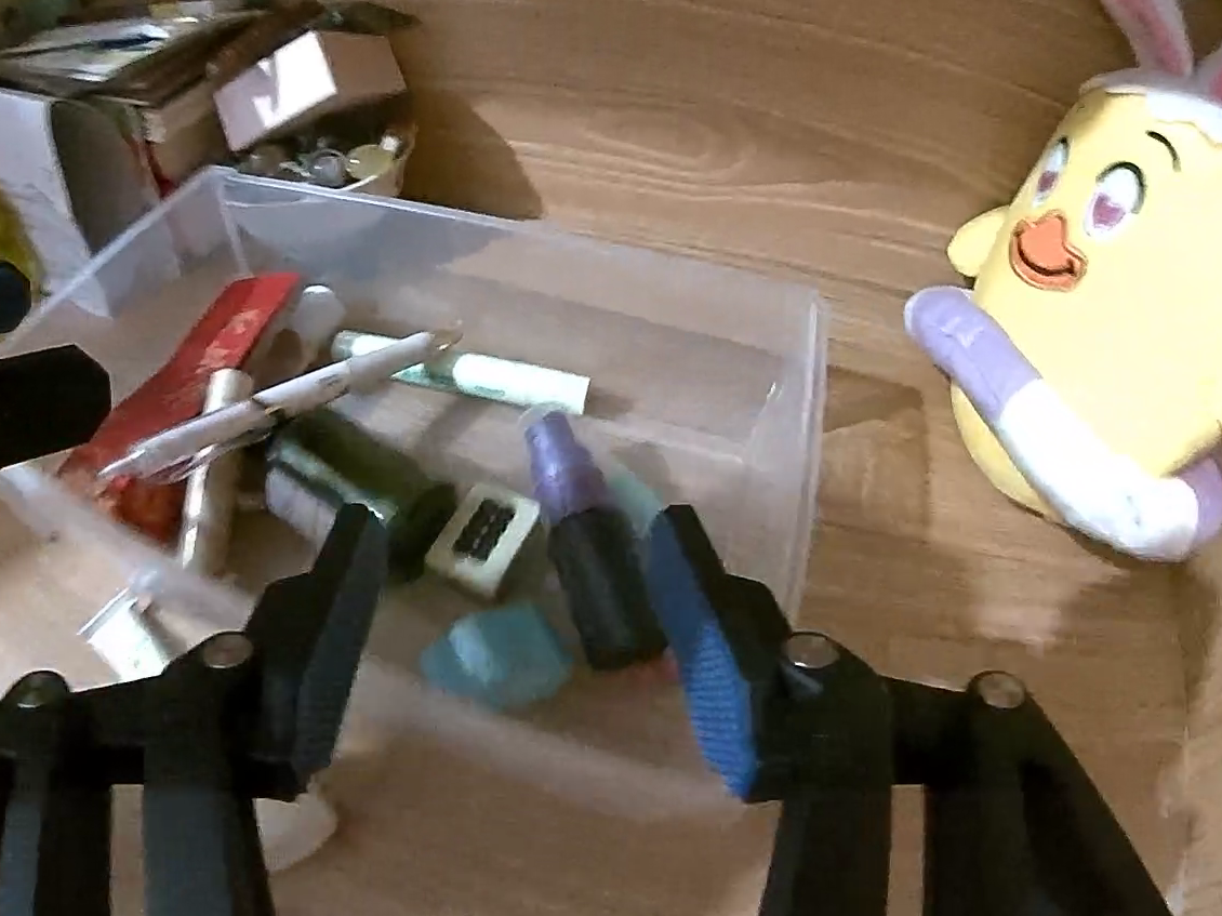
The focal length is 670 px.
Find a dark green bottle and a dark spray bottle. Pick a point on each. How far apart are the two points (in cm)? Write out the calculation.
Dark green bottle: pixel (352, 481), depth ~ 19.3 cm
Dark spray bottle: pixel (592, 539), depth ~ 18.6 cm
Gap across the image ~ 7.2 cm
Depth gap = 19.3 - 18.6 = 0.7 cm
Total distance = sqrt(gap across the image**2 + depth gap**2) = sqrt(7.2**2 + 0.7**2) = 7.2 cm
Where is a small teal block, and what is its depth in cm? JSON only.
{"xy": [497, 658], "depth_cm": 15.6}
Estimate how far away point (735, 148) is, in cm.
30.5
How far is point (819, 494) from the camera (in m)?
0.233
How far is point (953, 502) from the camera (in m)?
0.224
